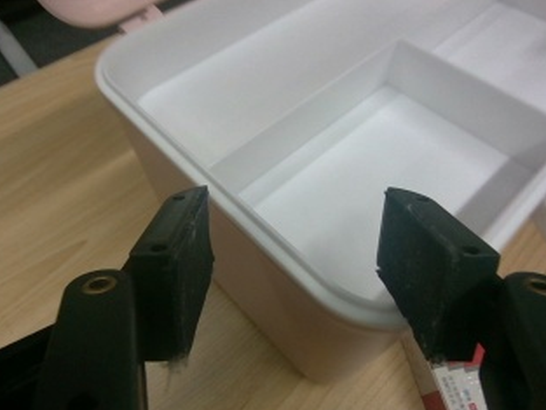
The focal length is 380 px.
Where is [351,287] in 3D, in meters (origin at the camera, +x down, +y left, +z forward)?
(0.025, -0.024, 0.116)

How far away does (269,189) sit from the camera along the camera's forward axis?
14.2 cm

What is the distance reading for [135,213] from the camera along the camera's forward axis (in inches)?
10.25

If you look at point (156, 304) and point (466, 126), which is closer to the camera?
point (156, 304)

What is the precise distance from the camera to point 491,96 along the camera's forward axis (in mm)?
144

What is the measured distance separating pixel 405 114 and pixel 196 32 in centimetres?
10.4

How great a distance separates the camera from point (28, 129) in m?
0.306

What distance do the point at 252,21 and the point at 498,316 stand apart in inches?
7.16

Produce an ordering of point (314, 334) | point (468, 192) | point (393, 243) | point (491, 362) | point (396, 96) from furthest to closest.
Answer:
point (396, 96), point (468, 192), point (314, 334), point (393, 243), point (491, 362)

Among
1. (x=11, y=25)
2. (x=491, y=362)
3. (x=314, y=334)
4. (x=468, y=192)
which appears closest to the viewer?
(x=491, y=362)

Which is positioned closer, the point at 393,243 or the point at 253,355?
the point at 393,243

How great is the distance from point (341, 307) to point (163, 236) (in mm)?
42

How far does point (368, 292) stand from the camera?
0.115 m

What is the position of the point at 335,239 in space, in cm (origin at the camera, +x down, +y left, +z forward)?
(1.2, -2.1, 12.8)

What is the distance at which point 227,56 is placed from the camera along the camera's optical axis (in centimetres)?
19.0

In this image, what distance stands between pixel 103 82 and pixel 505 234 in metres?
0.136

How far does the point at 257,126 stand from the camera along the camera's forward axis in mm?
164

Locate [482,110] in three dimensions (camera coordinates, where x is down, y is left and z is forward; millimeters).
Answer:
(-37, -82, 150)

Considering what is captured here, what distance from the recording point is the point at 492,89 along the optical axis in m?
0.142

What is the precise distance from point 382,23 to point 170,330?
20.0 cm

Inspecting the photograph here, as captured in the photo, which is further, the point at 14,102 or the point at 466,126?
the point at 14,102

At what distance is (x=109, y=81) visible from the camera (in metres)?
0.136

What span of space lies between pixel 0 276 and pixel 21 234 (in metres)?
0.031
